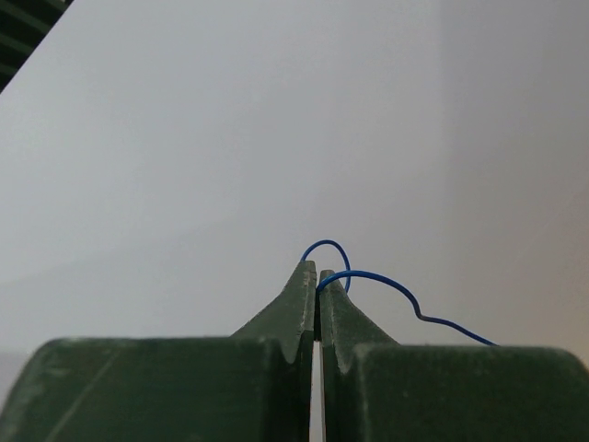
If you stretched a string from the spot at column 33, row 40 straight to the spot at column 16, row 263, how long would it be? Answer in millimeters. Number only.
2255
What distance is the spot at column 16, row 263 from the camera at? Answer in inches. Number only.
22
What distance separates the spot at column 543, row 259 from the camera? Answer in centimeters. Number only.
59
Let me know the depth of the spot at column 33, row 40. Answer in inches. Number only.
89
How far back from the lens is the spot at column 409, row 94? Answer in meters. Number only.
0.54
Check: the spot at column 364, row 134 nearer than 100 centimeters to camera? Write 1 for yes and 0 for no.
1
